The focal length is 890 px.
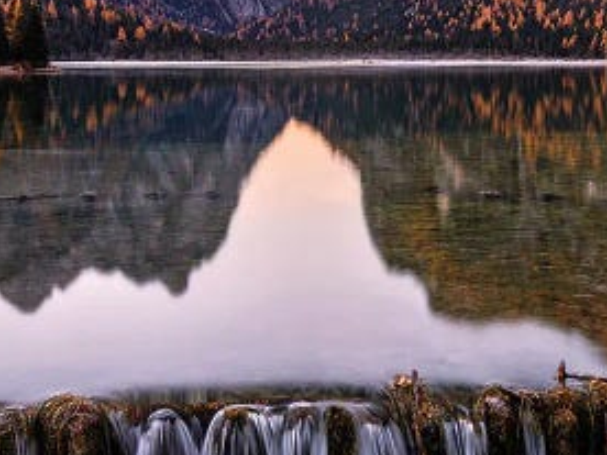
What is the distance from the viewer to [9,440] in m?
10.7

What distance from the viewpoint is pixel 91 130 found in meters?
47.0

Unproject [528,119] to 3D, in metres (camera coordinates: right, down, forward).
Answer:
(13.77, -6.66, 54.21)

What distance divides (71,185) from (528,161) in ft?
57.3

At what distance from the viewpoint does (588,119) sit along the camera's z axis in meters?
53.4

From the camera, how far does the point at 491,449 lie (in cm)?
1088

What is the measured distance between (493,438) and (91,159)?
27.6 metres

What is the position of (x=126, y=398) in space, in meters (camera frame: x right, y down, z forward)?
(-2.37, 2.27, 11.94)

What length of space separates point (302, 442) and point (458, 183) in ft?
65.0

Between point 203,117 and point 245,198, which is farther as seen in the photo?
point 203,117

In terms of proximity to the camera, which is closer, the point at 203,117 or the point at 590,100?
the point at 203,117

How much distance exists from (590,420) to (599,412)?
5.9 inches

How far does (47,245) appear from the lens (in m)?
20.9

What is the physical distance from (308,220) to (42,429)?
14851mm

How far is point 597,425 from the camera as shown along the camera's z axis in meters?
10.8

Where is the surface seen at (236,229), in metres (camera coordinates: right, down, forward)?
(-1.81, 0.03, 23.73)

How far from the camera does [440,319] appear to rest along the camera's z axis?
1534cm

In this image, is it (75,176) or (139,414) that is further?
(75,176)

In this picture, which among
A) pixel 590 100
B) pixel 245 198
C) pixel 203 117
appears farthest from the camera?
pixel 590 100

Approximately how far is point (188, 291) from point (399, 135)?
3167cm

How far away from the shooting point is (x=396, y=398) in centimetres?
1148

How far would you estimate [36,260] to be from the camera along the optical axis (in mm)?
19411

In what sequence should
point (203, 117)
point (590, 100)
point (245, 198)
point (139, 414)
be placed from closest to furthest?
point (139, 414) → point (245, 198) → point (203, 117) → point (590, 100)
